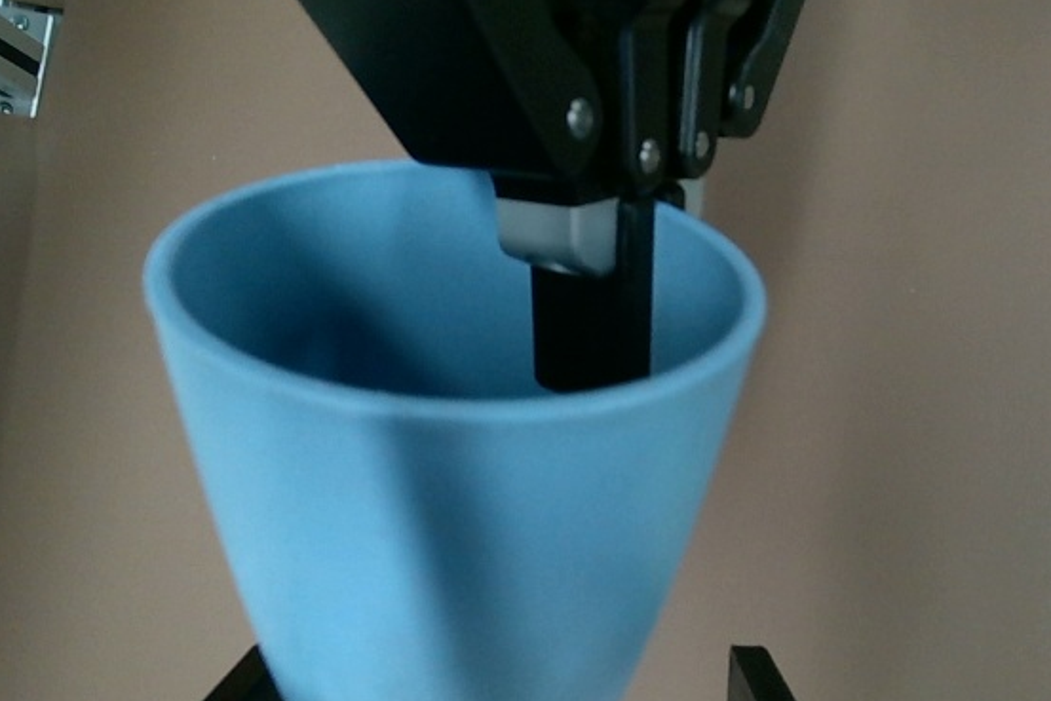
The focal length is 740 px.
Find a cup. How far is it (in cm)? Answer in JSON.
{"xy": [443, 489], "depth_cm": 10.1}
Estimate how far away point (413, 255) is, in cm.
16.7
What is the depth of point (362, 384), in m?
0.170
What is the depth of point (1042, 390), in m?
0.464
